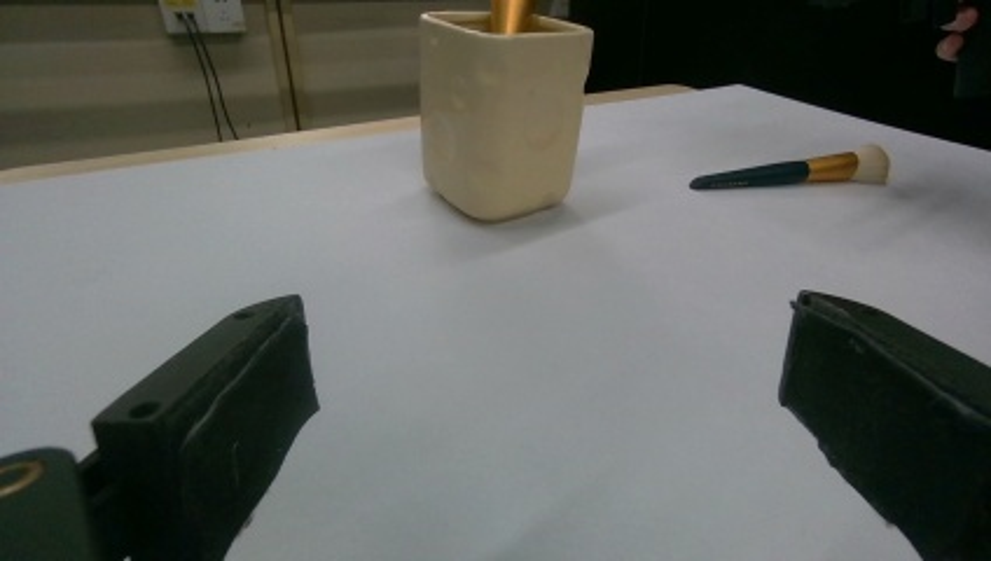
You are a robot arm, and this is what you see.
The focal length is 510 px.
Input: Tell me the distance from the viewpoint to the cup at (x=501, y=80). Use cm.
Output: Approximately 26.1 cm.
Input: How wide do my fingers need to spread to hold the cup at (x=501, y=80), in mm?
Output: Approximately 96 mm.
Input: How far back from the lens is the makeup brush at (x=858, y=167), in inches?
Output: Approximately 15.7 in.
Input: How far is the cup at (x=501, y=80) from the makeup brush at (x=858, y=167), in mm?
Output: Approximately 318 mm.
